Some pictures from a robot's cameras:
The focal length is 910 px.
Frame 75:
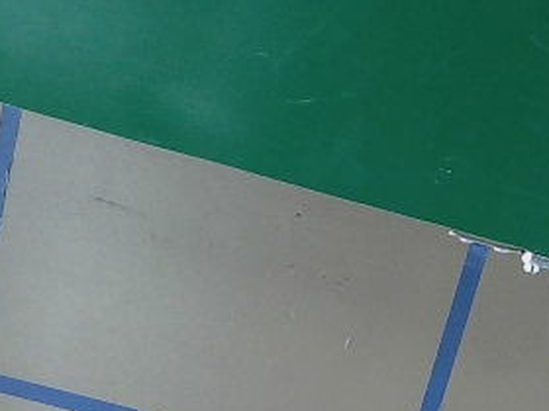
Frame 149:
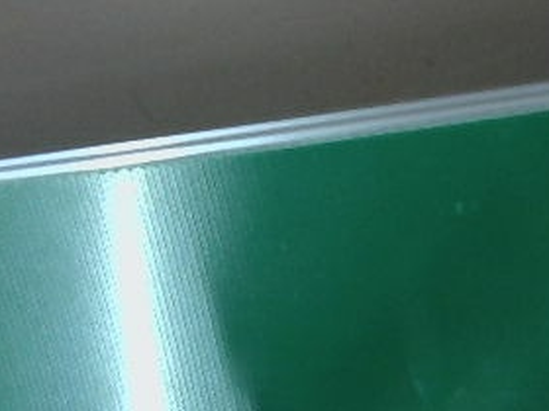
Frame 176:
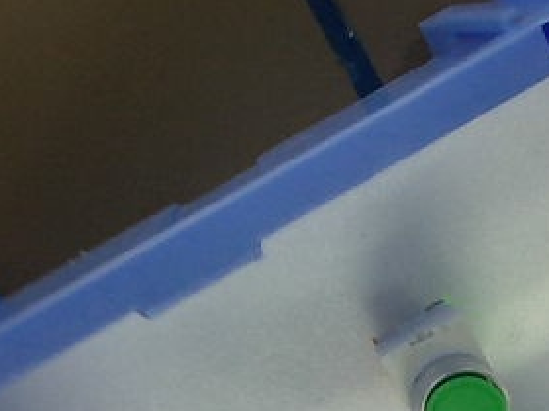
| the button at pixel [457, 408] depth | 28.4 cm |
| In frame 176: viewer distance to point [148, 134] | 33.2 cm |
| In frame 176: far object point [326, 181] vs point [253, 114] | Point [253, 114] |
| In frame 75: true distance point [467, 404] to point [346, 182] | 15.7 cm |
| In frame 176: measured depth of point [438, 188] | 32.9 cm |
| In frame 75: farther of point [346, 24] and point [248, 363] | Point [248, 363] |
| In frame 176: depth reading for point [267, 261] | 33.1 cm |
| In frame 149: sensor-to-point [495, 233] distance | 14.0 cm |
